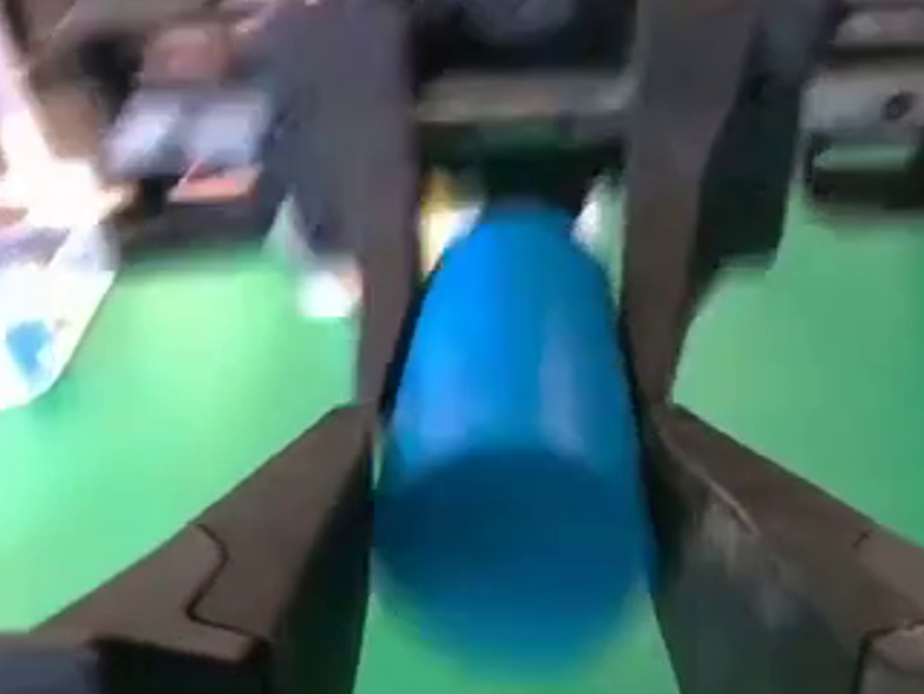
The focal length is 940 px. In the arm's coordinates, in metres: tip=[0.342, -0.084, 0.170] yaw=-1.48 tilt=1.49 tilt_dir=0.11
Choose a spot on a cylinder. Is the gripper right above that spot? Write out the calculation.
Cylinder: at (490, 427)
Where the gripper would land: (512, 454)
Gap right in the picture ≈ 0.000 m
Gap up in the picture ≈ -0.016 m, after correcting for the viewing angle (in raw pixels, the point is above the landing spot)
Picture right, in the arm's axes = (cos(yaw), sin(yaw)) = (cos(-1.48), sin(-1.48)) = (0.091, -0.996)
Picture up, in the arm's axes = (-sin(yaw), cos(yaw)) = (0.996, 0.091)
Move = gap right × picture right + gap up × picture up = 0.000 × (0.091, -0.996) + (-0.016) × (0.996, 0.091) = (-0.016, -0.001) m
Target = tip + move = (0.342, -0.084) + (-0.016, -0.001) = (0.326, -0.085) m
Length of the move = √((-0.016)² + (-0.001)²) = 0.016 m
Lined up (within 0.02 m)? 0.016 < 0.02, so yes
